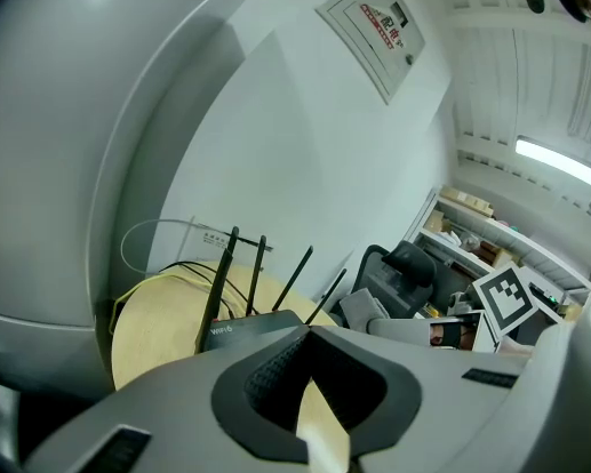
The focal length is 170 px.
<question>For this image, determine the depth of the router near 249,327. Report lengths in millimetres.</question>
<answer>318</answer>
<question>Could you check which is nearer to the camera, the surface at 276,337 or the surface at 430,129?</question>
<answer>surface at 276,337</answer>
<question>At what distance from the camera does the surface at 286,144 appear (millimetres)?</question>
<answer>524</answer>
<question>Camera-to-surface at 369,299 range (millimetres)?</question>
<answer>212</answer>
